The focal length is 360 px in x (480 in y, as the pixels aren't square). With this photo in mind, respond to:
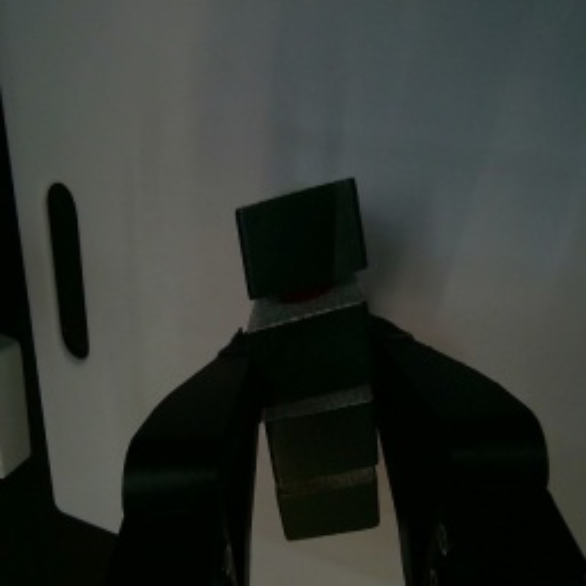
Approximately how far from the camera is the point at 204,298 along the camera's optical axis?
0.163 m

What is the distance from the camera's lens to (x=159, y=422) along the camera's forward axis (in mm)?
78

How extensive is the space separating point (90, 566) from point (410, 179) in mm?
261

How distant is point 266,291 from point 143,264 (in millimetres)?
92

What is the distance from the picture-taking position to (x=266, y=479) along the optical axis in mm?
175

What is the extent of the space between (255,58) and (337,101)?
0.112ft

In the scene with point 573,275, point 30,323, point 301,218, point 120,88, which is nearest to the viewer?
point 301,218

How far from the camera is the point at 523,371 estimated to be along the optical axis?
132 mm

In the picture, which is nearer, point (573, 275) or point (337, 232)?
point (337, 232)

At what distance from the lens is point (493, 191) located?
122 mm

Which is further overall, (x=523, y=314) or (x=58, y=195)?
(x=58, y=195)

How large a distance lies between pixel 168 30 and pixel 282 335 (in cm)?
10.9

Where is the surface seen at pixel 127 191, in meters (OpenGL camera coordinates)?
(-0.077, 0.035, -0.162)

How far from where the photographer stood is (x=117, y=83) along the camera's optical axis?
0.499 feet

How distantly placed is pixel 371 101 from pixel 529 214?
6.1 centimetres

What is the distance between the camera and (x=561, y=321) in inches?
4.92

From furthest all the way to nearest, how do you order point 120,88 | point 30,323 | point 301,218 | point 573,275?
point 30,323
point 120,88
point 573,275
point 301,218

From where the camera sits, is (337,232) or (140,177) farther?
(140,177)

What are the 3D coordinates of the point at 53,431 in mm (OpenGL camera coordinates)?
(-144, -62, -212)

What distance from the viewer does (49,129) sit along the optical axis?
167 mm

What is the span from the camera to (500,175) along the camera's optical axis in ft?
0.396

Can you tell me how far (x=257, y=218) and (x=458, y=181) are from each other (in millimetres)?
73

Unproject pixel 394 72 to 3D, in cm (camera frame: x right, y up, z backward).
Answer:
(3.4, 5.7, -12.3)
